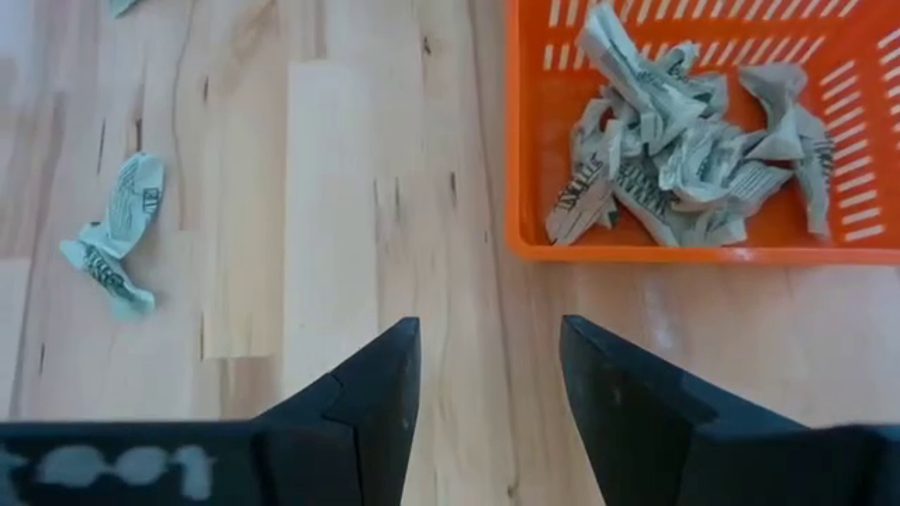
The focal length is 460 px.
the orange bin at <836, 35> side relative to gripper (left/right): Right
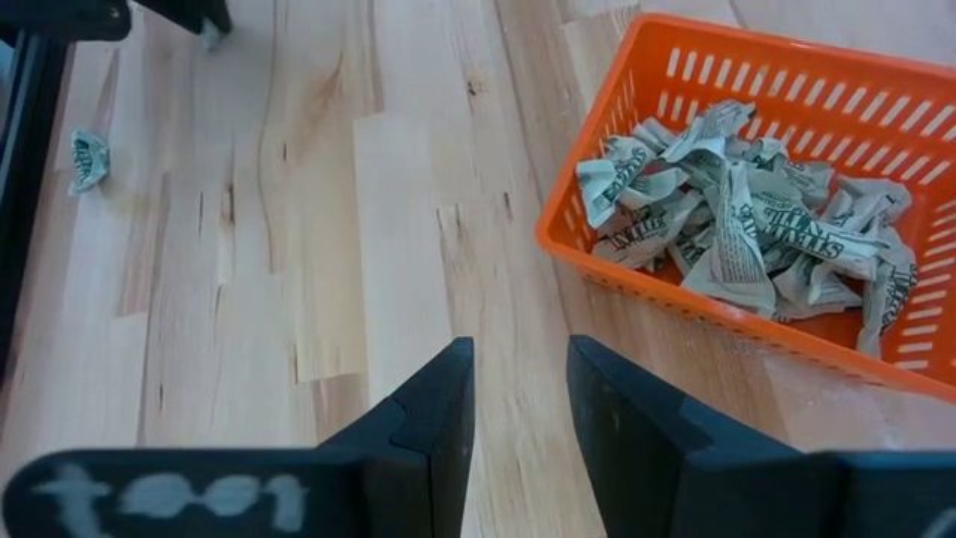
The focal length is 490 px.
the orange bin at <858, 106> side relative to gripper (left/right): Right
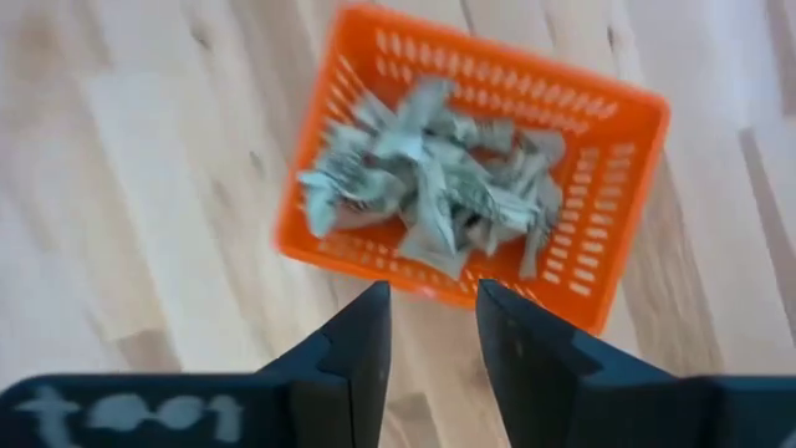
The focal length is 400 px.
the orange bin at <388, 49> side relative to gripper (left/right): Left
